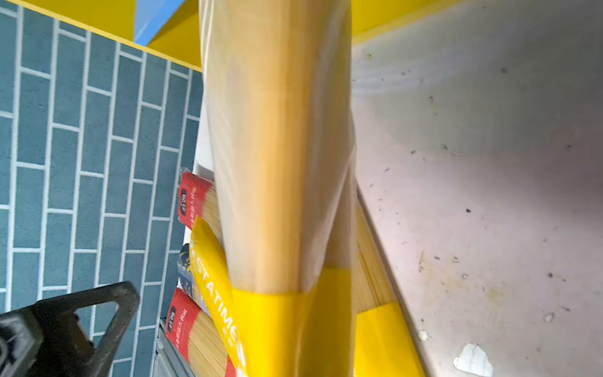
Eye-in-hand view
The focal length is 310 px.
Farther one, the spot at pixel (94, 132) or the yellow PASTATIME spaghetti pack at (275, 133)? Answer: spot at pixel (94, 132)
depth of the spot at pixel (483, 323)
Give it in centimeters. Round it. Answer: 19
Along the viewing direction, how far away is the spot at pixel (510, 240)? Give it in centimeters. Round it. Answer: 19
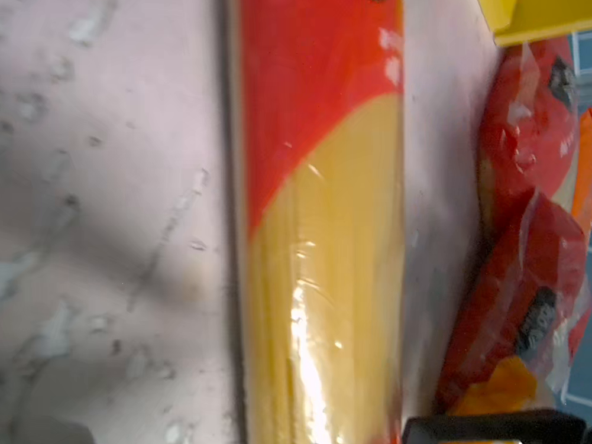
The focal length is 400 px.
Farther one, the spot at pixel (103, 71) or the pack at (323, 154)? Answer: pack at (323, 154)
depth of the spot at pixel (219, 243)
Give it in centimeters. Round it. Answer: 12
Along the viewing direction, how far away is the spot at pixel (397, 356)? Give it in centimeters. Round it. Answer: 15
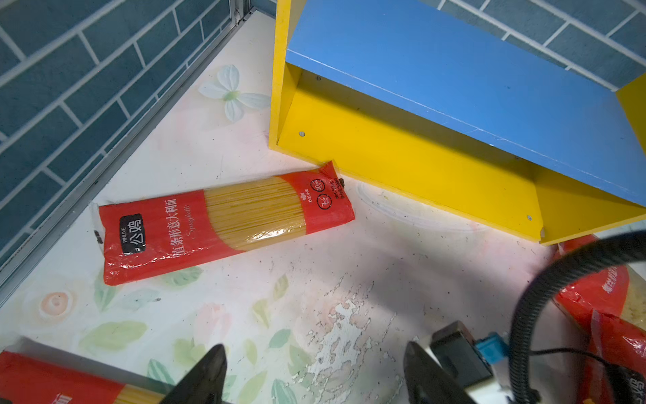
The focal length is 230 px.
Farther one, the red spaghetti pack at (223, 224) or the spot at pixel (554, 187)? Answer: spot at pixel (554, 187)
depth of the spot at pixel (108, 255)
Give it in centimeters. Round it. Answer: 22
Along the viewing direction, how far away is the spot at pixel (472, 342)? Give it in centimeters. Round it. Answer: 17
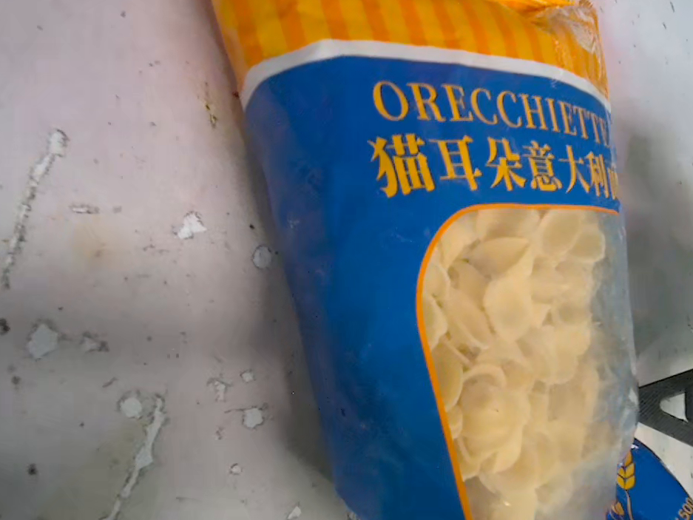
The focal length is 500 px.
Farther one, the blue-orange orecchiette bag at (398, 308) or the spot at pixel (494, 91)? Answer: spot at pixel (494, 91)
depth of the spot at pixel (651, 246)
Give it in centimeters. Round it. Answer: 32
Along the viewing direction, how far away is the spot at pixel (468, 104)? Give it in centimeters. Round it. Answer: 16
